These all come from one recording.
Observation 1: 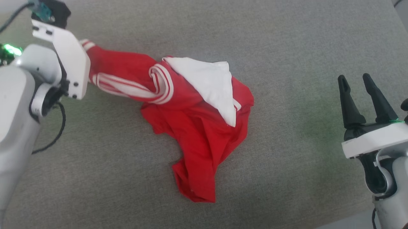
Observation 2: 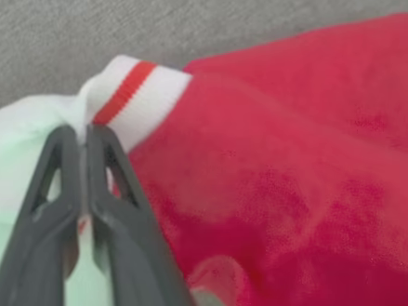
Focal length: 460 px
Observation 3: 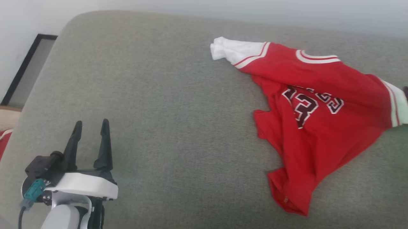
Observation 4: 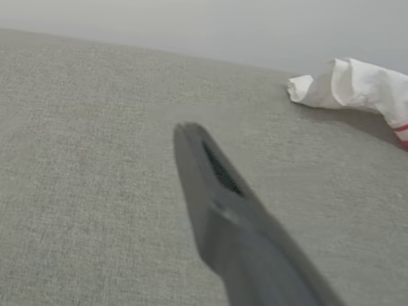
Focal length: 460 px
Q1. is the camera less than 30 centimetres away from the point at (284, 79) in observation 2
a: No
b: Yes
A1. b

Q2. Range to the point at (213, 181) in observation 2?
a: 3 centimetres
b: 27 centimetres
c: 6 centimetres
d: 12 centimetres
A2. d

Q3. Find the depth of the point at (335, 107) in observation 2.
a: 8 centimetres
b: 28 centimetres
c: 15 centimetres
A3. c

